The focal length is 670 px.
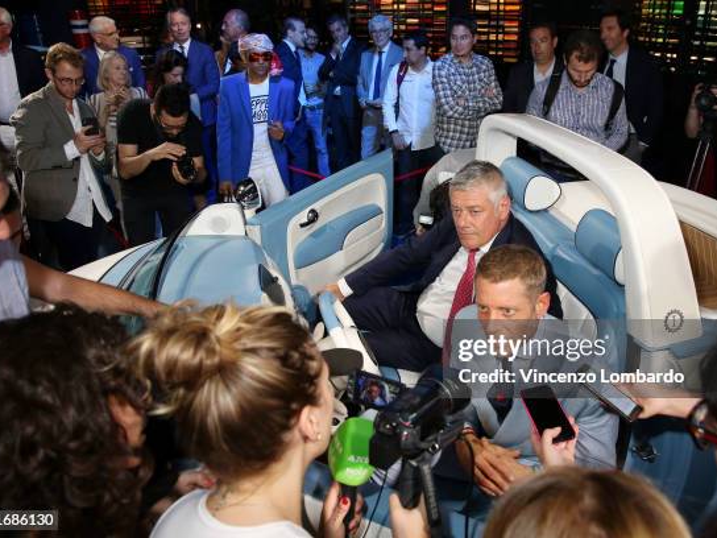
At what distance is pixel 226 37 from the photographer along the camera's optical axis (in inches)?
253

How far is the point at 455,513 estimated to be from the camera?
6.08 feet

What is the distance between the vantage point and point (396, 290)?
3027 mm

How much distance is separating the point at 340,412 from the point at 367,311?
3.77 feet

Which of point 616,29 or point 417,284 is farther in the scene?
point 616,29

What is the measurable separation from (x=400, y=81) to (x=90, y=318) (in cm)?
445

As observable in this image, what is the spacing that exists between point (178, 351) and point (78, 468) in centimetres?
26

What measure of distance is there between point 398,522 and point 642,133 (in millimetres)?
4437

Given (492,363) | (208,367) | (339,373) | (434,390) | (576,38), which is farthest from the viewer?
(576,38)

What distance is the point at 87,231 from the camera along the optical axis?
3.77m

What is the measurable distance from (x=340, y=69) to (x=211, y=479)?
5.41 m

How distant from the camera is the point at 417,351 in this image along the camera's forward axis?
2717 mm

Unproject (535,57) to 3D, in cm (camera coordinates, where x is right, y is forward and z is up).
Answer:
(128, 480, 153)

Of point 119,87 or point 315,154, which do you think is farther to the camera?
point 315,154

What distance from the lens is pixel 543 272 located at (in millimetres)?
2105

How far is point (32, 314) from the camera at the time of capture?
1.24 metres

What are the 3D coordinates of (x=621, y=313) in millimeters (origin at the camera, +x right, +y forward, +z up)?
(864, 2172, -145)

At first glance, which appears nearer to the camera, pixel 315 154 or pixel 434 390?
pixel 434 390

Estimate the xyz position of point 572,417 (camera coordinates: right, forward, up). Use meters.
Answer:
(0.61, 1.90, -0.42)

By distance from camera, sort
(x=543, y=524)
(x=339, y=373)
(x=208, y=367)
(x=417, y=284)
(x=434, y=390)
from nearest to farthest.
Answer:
(x=543, y=524) → (x=208, y=367) → (x=434, y=390) → (x=339, y=373) → (x=417, y=284)

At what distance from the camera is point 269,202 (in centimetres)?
476

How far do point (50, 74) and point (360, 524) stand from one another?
2951 millimetres

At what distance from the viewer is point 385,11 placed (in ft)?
29.2
